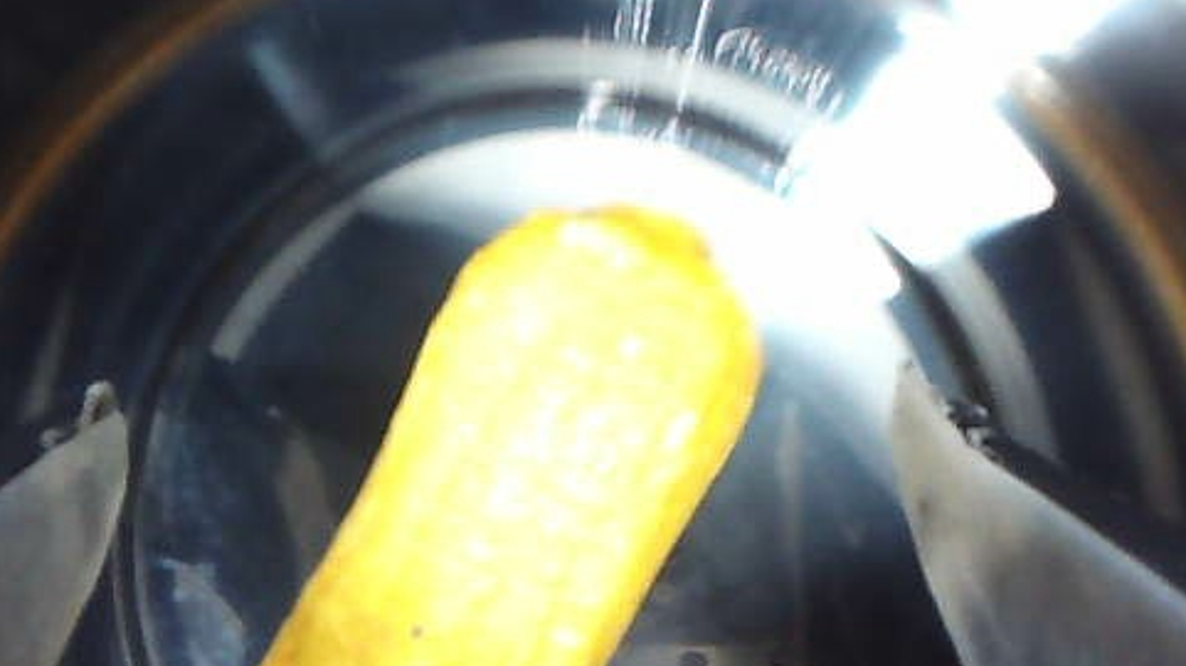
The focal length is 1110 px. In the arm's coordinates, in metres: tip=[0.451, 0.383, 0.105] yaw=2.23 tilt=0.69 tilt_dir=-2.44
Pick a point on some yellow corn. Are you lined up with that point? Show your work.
Yellow corn: pixel (573, 358)
Spot straight below the gripper: (516, 418)
Gap right in the image ≈ 0.007 m
Gap up in the image ≈ 0.006 m
Image right, in the arm's axes = (cos(yaw), sin(yaw)) = (cos(2.23), sin(2.23)) = (-0.612, 0.790)
Image up, in the arm's axes = (-sin(yaw), cos(yaw)) = (-0.790, -0.612)
Move = gap right × image right + gap up × image up = 0.007 × (-0.612, 0.790) + 0.006 × (-0.790, -0.612) = (-0.009, 0.002) m
Target = tip + move = (0.451, 0.383) + (-0.009, 0.002) = (0.442, 0.385) m
Length of the move = √((-0.009)² + 0.002²) = 0.009 m
Lined up (within 0.02 m)? 0.009 < 0.02, so yes
